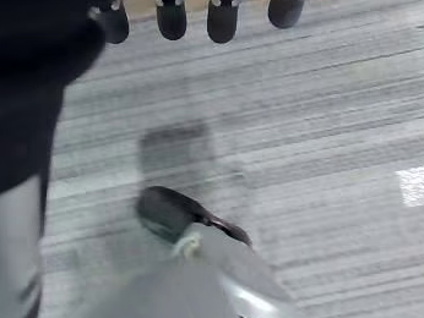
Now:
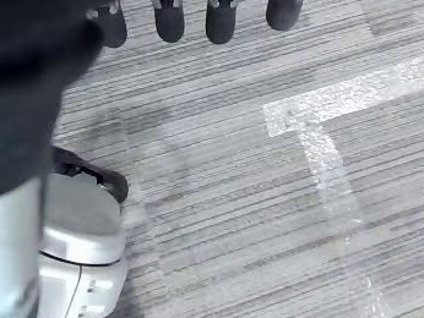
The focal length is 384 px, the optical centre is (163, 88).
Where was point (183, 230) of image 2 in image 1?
[308, 301]
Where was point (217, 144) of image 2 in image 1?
[346, 211]
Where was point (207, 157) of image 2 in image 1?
[335, 223]
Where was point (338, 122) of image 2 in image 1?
out of view
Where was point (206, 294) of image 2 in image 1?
out of view
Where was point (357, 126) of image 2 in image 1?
out of view
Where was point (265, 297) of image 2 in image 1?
out of view
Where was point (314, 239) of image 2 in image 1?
out of view
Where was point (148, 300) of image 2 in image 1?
out of view
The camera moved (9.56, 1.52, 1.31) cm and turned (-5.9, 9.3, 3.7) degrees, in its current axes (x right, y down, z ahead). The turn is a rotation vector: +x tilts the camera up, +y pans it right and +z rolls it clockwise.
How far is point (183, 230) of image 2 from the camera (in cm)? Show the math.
In image 1: (308, 301)
Lens distortion: small
Corrected for the turn = (308, 301) rotated by (5.9, -9.3, -3.7) degrees = (246, 237)
Parallax in x = 246 - 183 = 63 px
Pixels from centre = 246 - 163 = 83 px
Depth = (focal length · move right - pixels from centre · move ahead) / parallax = (384 · 9.56 - 83 · 1.31) / 63 = (3671.04 - 108.73) / 63 = 3562.31 / 63 = 56.5 cm
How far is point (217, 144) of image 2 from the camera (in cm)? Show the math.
In image 1: (346, 211)
Lens distortion: small
Corrected for the turn = (346, 211) rotated by (5.9, -9.3, -3.7) degrees = (277, 154)
Parallax in x = 277 - 217 = 60 px
Pixels from centre = 277 - 163 = 114 px
Depth = (focal length · move right - pixels from centre · move ahead) / parallax = (384 · 9.56 - 114 · 1.31) / 60 = (3671.04 - 149.34) / 60 = 3521.7 / 60 = 58.7 cm
